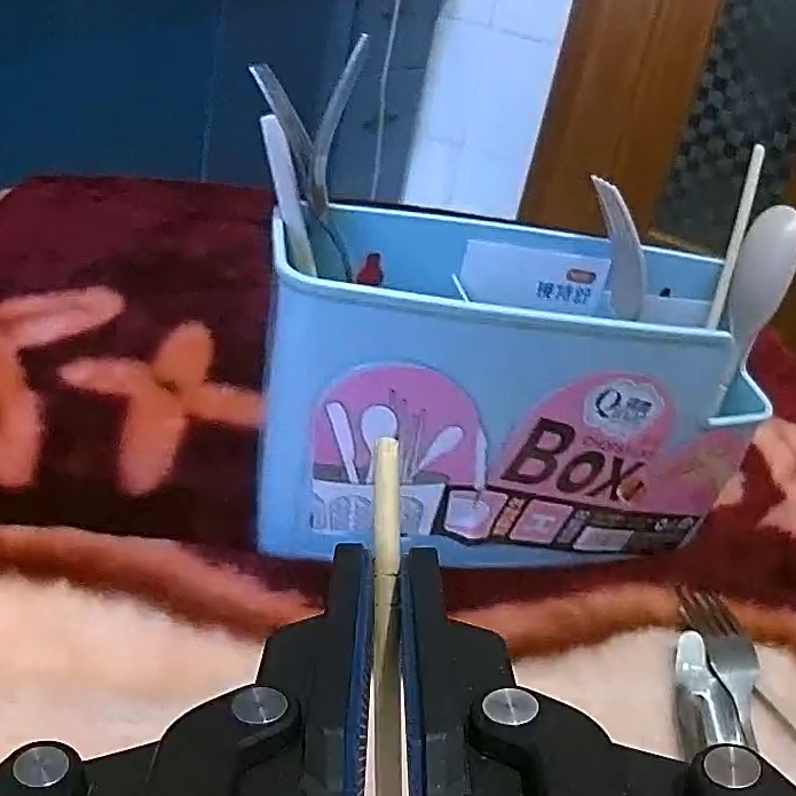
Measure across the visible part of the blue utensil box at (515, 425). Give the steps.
Physical size ≈ 12.3 cm
Edge pixels: (508, 566), (525, 227)
Size in pixels = √((525 - 508)² + (566 - 227)²) = 339 px
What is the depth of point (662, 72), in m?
1.251
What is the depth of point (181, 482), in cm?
25.9
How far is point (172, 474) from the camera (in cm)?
26.1
